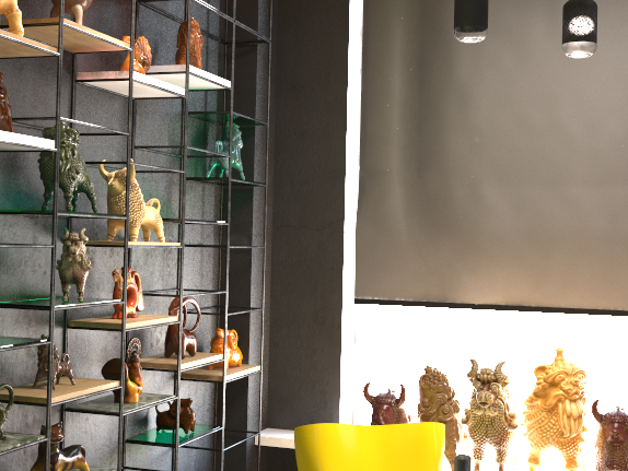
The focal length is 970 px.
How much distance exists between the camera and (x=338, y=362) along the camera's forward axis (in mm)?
5472

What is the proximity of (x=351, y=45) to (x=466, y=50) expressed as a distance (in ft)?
2.24

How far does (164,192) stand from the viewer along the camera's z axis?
15.5 feet

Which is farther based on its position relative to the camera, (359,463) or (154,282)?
(154,282)

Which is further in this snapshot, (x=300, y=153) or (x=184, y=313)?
(x=300, y=153)

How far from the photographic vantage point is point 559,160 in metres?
5.10

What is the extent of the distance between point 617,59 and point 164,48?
7.63ft

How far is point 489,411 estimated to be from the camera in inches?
179

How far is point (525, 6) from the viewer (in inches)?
203

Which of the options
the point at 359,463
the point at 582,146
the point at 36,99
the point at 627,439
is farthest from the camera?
the point at 582,146

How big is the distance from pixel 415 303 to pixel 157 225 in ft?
5.65

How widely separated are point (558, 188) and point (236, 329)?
190cm

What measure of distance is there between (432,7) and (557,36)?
70cm

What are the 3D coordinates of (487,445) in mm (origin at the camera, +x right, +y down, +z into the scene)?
(829, 1004, 4649)

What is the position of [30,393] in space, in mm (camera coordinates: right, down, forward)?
(-1020, 569, 3488)

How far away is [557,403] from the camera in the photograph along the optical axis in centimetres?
440

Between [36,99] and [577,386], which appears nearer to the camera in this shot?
[36,99]

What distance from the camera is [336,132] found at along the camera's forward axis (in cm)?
549

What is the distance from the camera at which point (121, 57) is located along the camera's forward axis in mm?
4316

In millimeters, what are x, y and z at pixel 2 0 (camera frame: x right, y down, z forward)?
(-1039, -785, 3215)

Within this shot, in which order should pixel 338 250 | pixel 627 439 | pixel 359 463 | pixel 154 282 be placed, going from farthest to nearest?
pixel 338 250 > pixel 154 282 > pixel 627 439 > pixel 359 463

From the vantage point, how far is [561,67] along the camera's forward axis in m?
5.10

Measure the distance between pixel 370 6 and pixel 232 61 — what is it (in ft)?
3.47
